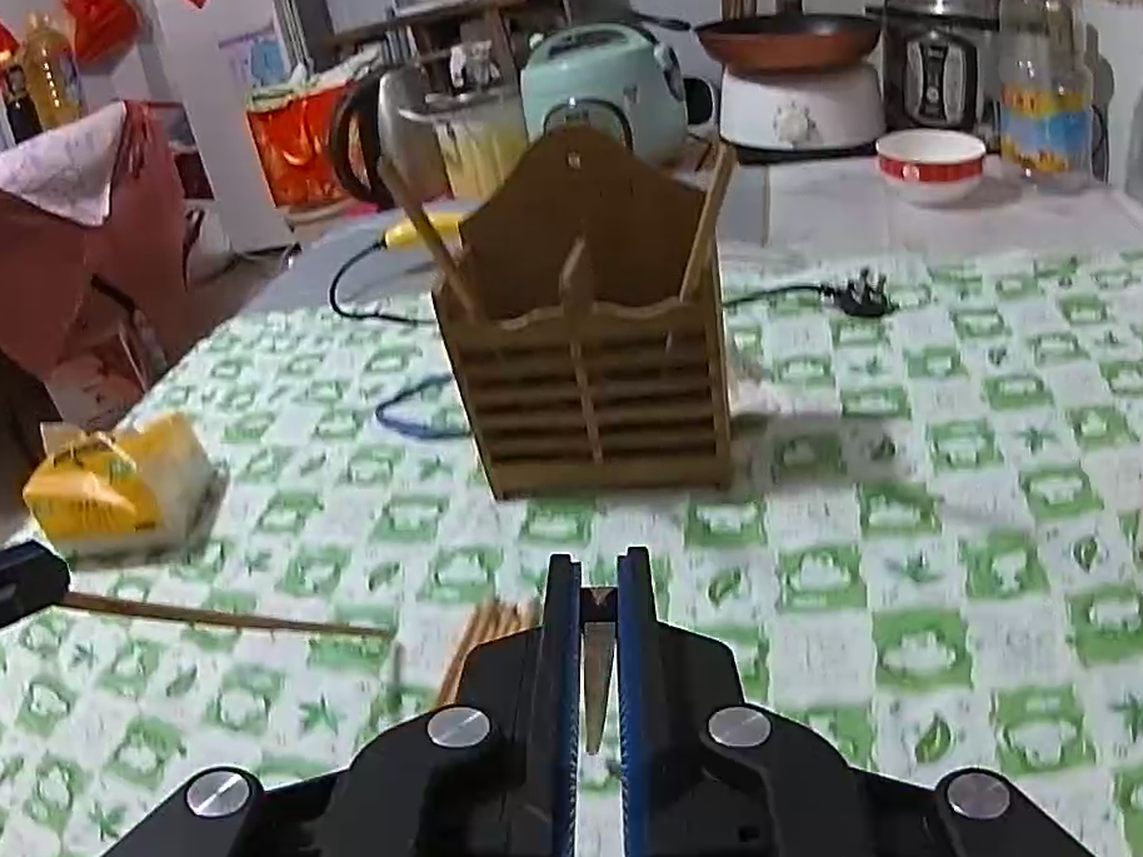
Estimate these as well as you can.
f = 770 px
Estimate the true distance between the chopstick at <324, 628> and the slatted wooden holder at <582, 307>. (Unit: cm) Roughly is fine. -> It's about 22 centimeters.
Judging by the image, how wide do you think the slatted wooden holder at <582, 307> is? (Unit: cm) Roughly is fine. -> About 15 centimeters.
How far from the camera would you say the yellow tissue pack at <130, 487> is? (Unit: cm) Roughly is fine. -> 43 centimeters, roughly.
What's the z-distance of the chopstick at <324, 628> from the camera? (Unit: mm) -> That's 380 millimeters.
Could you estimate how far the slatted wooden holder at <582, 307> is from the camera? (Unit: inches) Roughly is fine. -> It's roughly 15 inches from the lens.
